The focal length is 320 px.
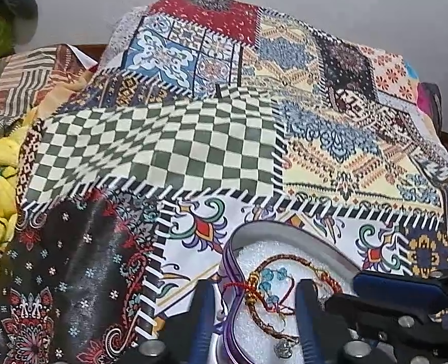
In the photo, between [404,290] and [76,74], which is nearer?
[404,290]

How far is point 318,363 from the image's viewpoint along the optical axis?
6.9cm

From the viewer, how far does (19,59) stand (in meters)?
0.797

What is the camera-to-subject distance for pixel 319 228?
0.241 metres

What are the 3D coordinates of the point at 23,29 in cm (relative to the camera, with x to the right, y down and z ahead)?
(-107.0, -82.2, 126.7)

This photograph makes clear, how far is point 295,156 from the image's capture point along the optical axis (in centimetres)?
28.2

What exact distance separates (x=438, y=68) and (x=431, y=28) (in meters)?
0.257

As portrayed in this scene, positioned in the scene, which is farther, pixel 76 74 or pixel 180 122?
pixel 76 74

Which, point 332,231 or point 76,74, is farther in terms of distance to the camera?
point 76,74

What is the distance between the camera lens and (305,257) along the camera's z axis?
194 millimetres

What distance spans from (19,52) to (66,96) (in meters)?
1.353

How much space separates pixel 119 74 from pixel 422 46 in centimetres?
158.0

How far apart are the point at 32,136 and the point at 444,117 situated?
2071mm

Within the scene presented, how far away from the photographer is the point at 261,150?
280 millimetres

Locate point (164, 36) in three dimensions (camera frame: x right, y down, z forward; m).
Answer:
(-0.116, -0.272, 0.539)

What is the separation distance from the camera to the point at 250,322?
153mm

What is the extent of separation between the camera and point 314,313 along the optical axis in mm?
92
